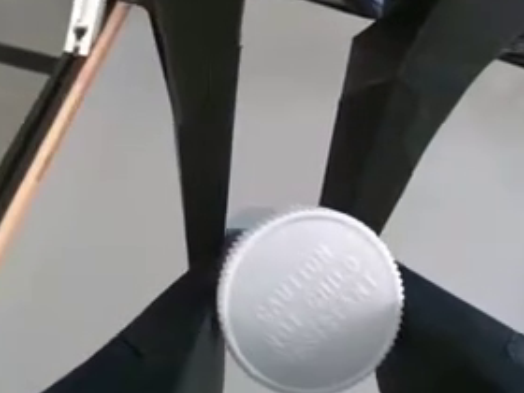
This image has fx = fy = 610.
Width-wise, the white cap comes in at 2.6 centimetres.
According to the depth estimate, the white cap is 8.4 centimetres from the camera.
